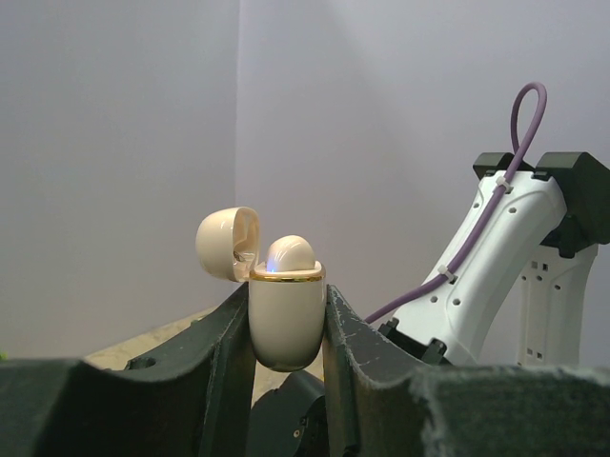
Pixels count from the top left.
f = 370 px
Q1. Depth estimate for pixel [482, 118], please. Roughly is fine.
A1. Roughly 27 in.

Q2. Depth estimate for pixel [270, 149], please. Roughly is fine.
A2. Roughly 38 in.

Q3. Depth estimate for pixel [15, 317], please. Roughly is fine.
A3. Roughly 25 in.

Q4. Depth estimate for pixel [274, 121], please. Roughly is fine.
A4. Roughly 37 in.

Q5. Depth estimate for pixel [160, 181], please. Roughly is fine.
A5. Roughly 33 in.

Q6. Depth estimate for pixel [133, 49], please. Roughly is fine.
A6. Roughly 29 in.

